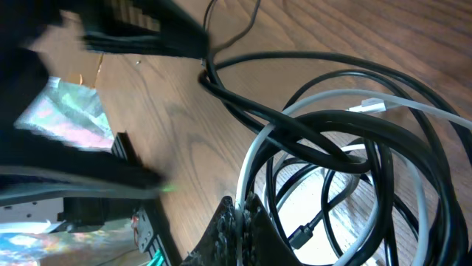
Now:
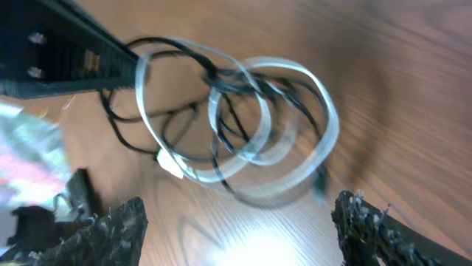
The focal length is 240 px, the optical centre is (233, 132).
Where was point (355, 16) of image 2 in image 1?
out of view
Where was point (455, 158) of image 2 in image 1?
out of view
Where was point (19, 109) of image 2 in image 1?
[58, 79]
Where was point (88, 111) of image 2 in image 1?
[118, 71]
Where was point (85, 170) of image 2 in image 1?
[125, 134]
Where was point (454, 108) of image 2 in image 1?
out of view
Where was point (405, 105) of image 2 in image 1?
out of view
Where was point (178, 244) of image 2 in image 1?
hidden
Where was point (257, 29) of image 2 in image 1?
out of view
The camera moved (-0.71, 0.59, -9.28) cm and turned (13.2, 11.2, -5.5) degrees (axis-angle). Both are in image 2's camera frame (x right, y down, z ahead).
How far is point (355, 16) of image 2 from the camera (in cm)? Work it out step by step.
Same point in image 1: out of view, so can't triangulate
Depth ≈ 36.3 cm
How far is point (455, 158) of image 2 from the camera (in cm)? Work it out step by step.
Same point in image 1: out of view, so can't triangulate
Depth ≈ 24.9 cm
